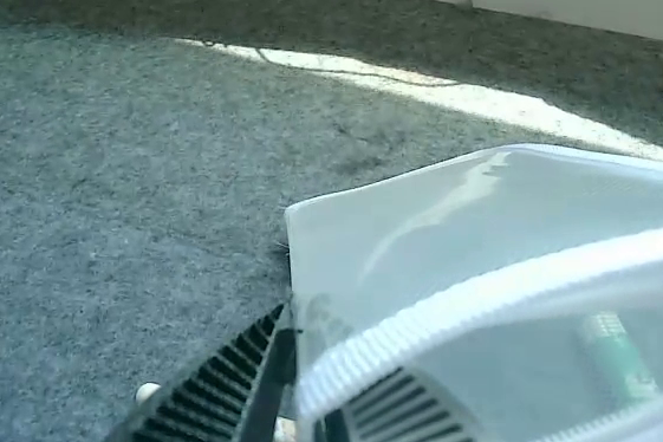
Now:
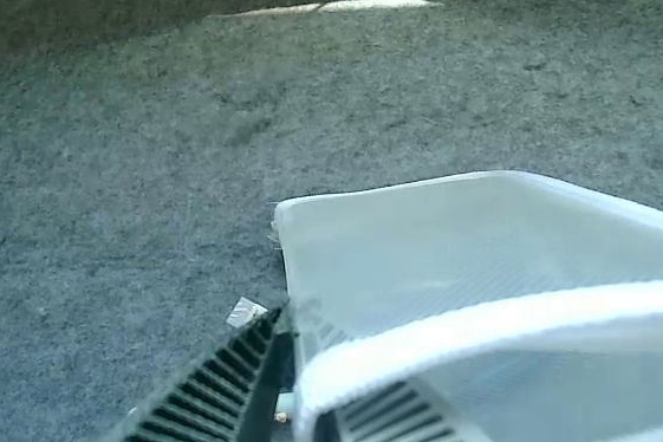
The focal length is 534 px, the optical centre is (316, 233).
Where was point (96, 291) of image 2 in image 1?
[153, 256]
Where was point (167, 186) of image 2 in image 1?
[260, 186]
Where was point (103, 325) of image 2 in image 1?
[147, 291]
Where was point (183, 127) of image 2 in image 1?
[294, 140]
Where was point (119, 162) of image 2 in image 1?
[221, 151]
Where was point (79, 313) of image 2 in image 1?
[128, 272]
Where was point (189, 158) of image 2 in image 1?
[290, 169]
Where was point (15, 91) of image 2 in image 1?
[148, 63]
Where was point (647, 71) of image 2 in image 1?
out of view
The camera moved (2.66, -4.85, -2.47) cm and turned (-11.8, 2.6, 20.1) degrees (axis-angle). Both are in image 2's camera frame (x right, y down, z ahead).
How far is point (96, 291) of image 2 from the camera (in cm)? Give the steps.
Same point in image 1: (153, 256)
Lens distortion: small
With the camera's turn undone = (153, 256) rotated by (11.8, -2.6, -20.1) degrees = (125, 207)
Parallax in y = 207 - 291 = -84 px
Pixels from centre = 207 - 233 = -26 px
Depth = (focal length × move down - pixels from centre × move ahead) / parallax = (534 × (-4.85) - (-26) × (-2.47)) / (-84) = (-2589.9 - 64.22) / (-84) = -2654.12 / (-84) = 31.6 cm
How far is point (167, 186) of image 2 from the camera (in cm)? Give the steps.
Same point in image 1: (260, 186)
Lens distortion: small
With the camera's turn undone = (260, 186) rotated by (11.8, -2.6, -20.1) degrees = (200, 101)
Parallax in y = 101 - 186 = -85 px
Pixels from centre = 101 - 233 = -132 px
Depth = (focal length × move down - pixels from centre × move ahead) / parallax = (534 × (-4.85) - (-132) × (-2.47)) / (-85) = (-2589.9 - 326.04) / (-85) = -2915.94 / (-85) = 34.3 cm
